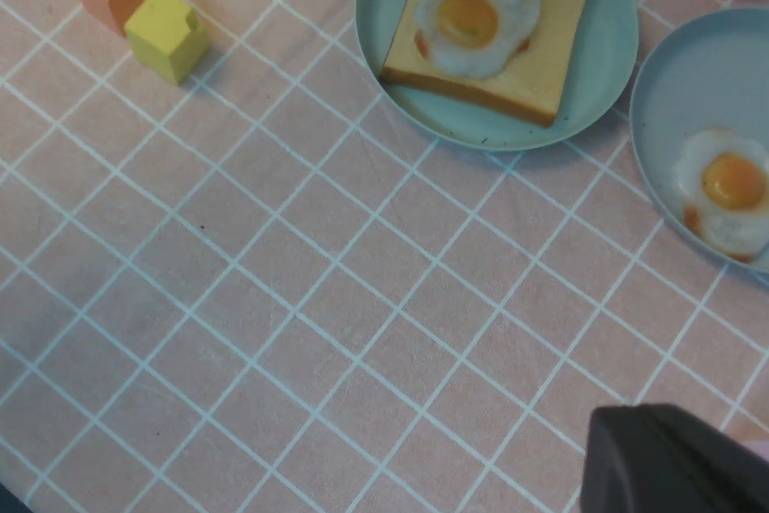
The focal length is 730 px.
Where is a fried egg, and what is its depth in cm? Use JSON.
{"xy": [475, 19], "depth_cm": 47.3}
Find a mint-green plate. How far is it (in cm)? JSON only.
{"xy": [475, 127], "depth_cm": 48.3}
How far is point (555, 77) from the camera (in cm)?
47.3
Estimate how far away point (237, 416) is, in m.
0.426
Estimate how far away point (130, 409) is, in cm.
42.4
